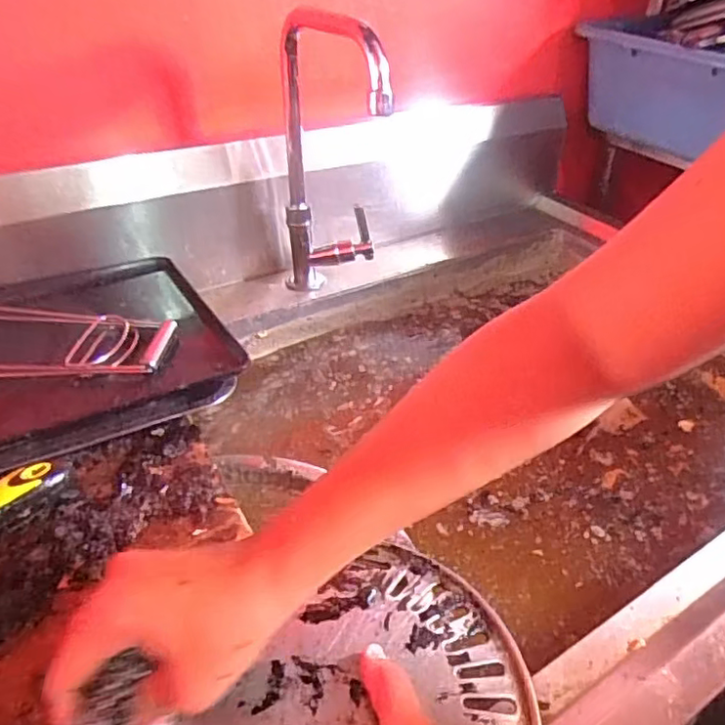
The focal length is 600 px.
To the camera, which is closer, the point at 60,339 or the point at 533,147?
the point at 60,339

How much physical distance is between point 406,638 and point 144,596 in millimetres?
147

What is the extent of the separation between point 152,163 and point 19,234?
154 mm

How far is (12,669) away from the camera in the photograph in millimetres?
359

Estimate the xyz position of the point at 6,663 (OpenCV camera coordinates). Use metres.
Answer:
(-0.198, 0.170, 0.363)

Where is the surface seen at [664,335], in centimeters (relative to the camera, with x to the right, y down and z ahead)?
(14.2, -1.2, 26.8)

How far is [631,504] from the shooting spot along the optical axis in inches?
21.71

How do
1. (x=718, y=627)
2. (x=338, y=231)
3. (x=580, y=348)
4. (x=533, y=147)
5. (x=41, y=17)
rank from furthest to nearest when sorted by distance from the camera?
(x=533, y=147)
(x=338, y=231)
(x=41, y=17)
(x=718, y=627)
(x=580, y=348)

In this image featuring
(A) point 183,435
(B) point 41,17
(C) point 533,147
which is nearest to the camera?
(A) point 183,435

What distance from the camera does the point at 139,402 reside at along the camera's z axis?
52.2 centimetres

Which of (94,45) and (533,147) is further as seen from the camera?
(533,147)

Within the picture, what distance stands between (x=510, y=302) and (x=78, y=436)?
60.5 centimetres

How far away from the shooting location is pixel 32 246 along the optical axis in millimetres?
681

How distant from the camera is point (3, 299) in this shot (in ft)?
2.217

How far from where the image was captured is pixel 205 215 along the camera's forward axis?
0.753 metres

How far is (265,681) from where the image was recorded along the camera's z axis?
324 millimetres

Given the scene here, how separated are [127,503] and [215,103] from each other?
525mm

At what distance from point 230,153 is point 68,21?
191 millimetres

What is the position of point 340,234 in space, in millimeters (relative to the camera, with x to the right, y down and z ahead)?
(-26, -174, 834)

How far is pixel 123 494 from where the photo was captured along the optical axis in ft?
1.528

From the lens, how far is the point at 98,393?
1.786ft

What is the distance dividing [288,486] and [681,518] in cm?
37.6

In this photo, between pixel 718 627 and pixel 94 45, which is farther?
pixel 94 45
